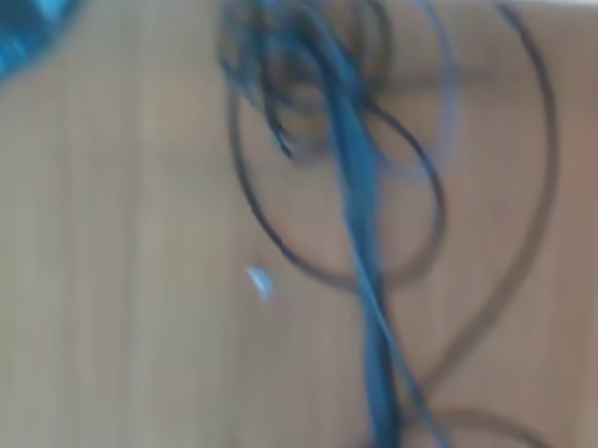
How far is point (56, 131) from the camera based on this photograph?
47.4cm

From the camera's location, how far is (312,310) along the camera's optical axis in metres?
0.468

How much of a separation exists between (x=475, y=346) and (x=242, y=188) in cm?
10.1

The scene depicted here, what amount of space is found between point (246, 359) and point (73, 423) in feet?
0.230

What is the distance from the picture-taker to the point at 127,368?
48.3 cm

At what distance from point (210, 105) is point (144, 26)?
34 mm

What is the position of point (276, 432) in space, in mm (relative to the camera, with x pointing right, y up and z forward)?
(-8, -76, 477)

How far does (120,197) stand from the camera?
474 mm

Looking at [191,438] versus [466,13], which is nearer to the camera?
[466,13]

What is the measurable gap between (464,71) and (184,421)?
0.163m

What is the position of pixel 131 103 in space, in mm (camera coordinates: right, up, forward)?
(-58, 42, 468)

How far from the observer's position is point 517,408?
46.6 centimetres

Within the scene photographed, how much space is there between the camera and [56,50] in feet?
1.535

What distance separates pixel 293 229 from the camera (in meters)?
0.465

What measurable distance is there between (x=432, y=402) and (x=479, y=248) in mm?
60

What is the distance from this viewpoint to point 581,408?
0.462 meters

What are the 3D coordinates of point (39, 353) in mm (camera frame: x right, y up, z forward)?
(-94, -48, 488)

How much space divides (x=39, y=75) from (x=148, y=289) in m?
0.083

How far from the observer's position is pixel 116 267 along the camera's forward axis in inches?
18.81
